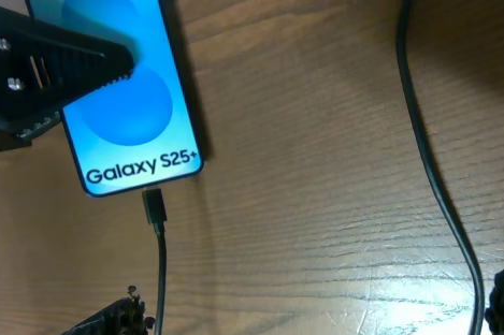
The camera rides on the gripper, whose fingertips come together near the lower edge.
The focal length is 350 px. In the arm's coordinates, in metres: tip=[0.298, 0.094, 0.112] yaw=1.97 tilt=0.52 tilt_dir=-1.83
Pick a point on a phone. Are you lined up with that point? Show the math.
Phone: at (129, 125)
Going straight down, the gripper lands at: (389, 229)
Offset right in the picture ≈ -0.156 m
Offset up in the picture ≈ 0.062 m
Picture right, in the arm's axes = (cos(yaw), sin(yaw)) = (cos(1.97), sin(1.97)) = (-0.389, 0.921)
Picture up, in the arm's axes = (-sin(yaw), cos(yaw)) = (-0.921, -0.389)
Move = offset right × picture right + offset up × picture up = -0.156 × (-0.389, 0.921) + 0.062 × (-0.921, -0.389) = (0.004, -0.168) m
Target = tip + move = (0.298, 0.094) + (0.004, -0.168) = (0.302, -0.074) m
Length of the move = √(0.004² + (-0.168)²) = 0.168 m
Lined up (within 0.02 m)? 0.168 ≥ 0.02, so no
